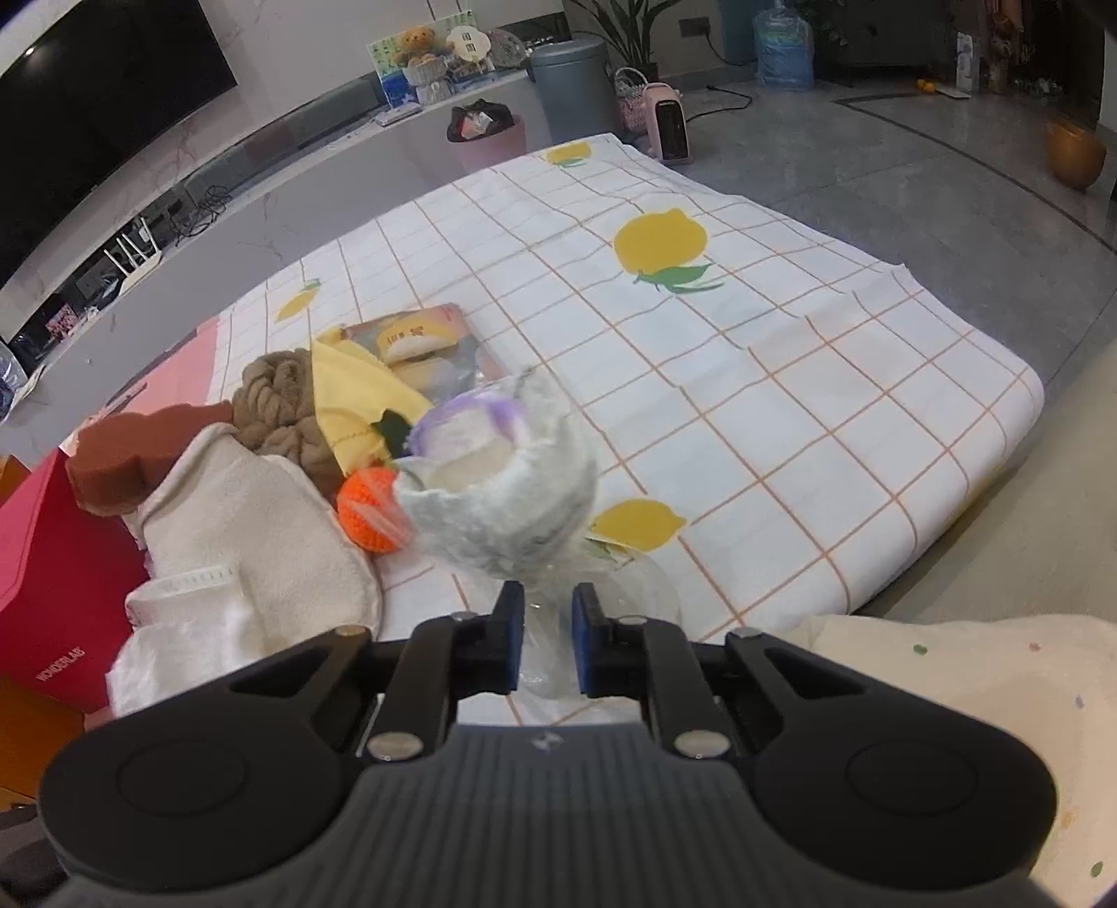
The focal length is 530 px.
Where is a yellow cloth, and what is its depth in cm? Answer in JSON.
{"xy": [348, 398], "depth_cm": 26.9}
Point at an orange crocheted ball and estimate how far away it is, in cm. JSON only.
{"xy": [358, 513], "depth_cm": 23.7}
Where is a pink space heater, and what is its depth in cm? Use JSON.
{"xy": [669, 126], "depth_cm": 117.6}
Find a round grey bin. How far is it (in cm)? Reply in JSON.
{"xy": [573, 87], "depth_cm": 123.6}
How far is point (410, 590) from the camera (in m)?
0.244
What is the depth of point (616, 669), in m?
0.090
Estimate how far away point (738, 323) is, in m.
0.300
